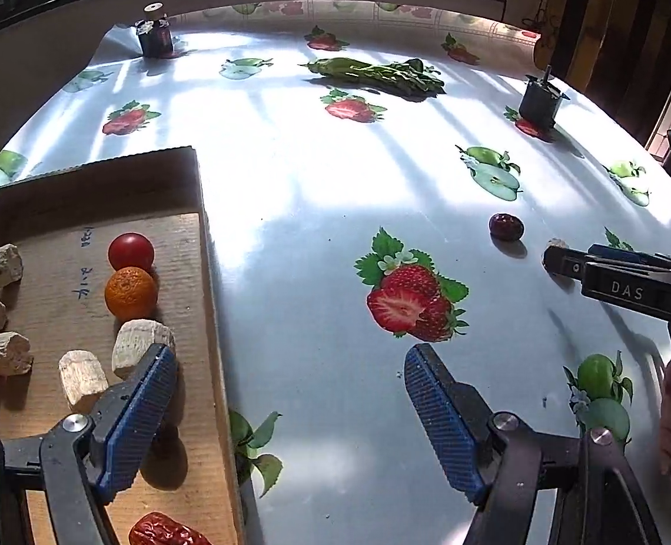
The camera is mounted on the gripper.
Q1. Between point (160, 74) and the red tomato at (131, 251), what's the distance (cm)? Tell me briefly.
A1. approx 38.4 centimeters

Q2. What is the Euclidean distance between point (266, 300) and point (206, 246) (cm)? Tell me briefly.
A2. Estimated: 5.2 centimeters.

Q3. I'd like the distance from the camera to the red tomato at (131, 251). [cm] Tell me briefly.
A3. 20.0 centimeters from the camera.

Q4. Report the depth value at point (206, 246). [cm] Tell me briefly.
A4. Around 22.2 centimeters.

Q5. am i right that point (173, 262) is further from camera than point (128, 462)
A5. Yes

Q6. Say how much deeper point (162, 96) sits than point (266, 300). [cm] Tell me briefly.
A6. Just about 16.0 centimeters.

